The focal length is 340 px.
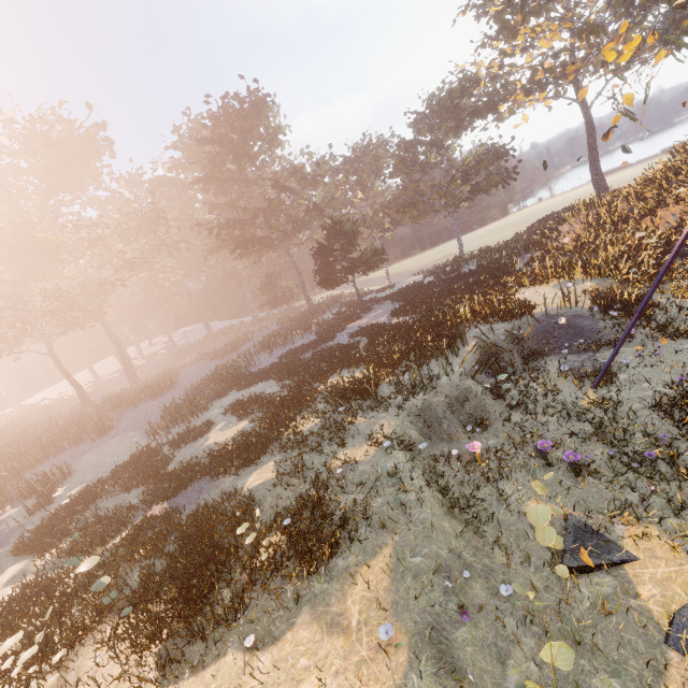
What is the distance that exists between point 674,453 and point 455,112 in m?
40.1

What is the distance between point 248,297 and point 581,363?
204 feet

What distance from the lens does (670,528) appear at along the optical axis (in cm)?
634

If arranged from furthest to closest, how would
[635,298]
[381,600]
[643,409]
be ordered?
[635,298] > [643,409] > [381,600]

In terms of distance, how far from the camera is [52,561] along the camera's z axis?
1269 centimetres

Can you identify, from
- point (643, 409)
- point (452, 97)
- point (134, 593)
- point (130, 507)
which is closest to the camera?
point (134, 593)

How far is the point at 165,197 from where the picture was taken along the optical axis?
59.2 m

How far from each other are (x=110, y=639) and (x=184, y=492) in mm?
6004

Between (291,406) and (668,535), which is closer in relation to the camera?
(668,535)

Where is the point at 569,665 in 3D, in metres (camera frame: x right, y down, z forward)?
(2.58, 3.68, 3.94)

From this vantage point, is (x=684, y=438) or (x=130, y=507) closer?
(x=684, y=438)

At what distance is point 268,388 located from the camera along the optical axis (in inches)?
878

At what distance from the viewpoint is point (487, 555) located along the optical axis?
279 inches

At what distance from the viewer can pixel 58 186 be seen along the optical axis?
41812 mm

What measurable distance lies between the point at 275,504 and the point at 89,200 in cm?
5546

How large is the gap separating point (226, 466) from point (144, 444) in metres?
12.0

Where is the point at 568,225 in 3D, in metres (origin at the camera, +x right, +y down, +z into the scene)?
(16.20, -8.58, 24.86)

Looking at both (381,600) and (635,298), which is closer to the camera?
(381,600)

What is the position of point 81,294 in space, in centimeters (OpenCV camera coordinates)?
(-2951, -561, 3862)

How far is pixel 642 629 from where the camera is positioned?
17.1 feet

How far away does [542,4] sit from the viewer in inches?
1054

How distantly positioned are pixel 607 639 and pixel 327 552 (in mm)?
4842

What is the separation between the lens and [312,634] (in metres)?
6.14
